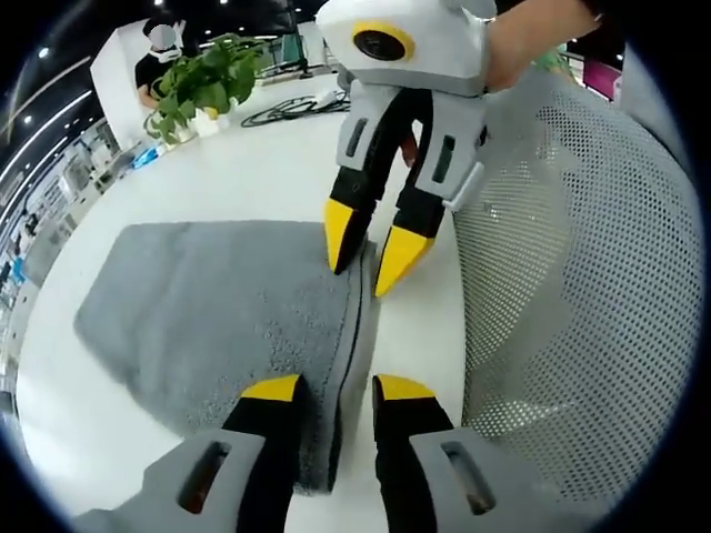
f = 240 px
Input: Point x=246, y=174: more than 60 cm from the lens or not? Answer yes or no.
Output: no
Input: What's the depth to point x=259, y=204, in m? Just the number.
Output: 0.239
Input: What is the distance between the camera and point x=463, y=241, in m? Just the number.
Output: 0.178
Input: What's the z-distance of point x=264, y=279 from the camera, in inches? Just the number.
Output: 6.3
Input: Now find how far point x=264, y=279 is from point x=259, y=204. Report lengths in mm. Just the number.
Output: 118
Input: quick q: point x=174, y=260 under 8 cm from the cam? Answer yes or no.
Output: no
